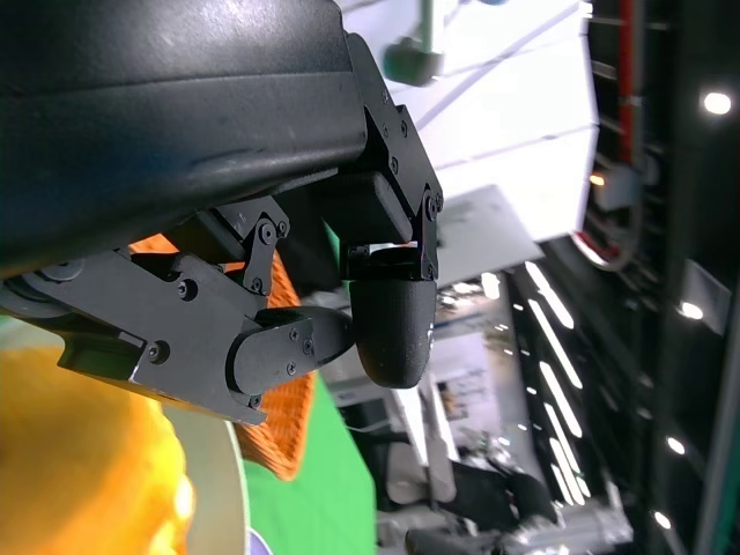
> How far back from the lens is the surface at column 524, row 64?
5.9 ft
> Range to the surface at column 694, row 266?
10.0 ft
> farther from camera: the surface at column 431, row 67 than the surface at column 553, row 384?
No
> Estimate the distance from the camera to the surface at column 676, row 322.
10.8 ft
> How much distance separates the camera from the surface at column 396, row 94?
6.0 ft
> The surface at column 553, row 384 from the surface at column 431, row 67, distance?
15.1 ft
